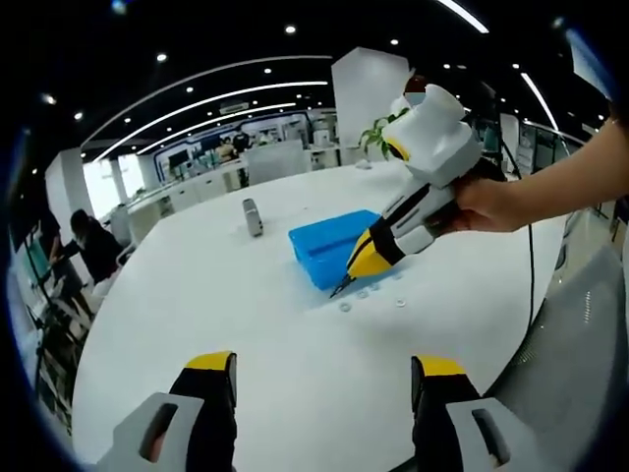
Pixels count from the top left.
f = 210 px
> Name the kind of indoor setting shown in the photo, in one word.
Office
> From where the camera sits, does the surface at (355, 122) lie nearer than the washers near (344, 307)?
No
> Which sits closer to the camera, the surface at (268, 122) or the surface at (356, 208), in this frame?
The surface at (356, 208)
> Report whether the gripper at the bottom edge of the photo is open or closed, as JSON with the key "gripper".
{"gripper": "open"}
> How much distance separates the camera from the surface at (399, 205)? A rough figure will do. Write numbers in words.
Two hundred four millimetres
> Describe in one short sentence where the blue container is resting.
The blue container is on the white table.
> How far away does the blue container near (329, 245) sit from the point where this was shot? A rough figure will do. Write numbers in words.
Four hundred one millimetres
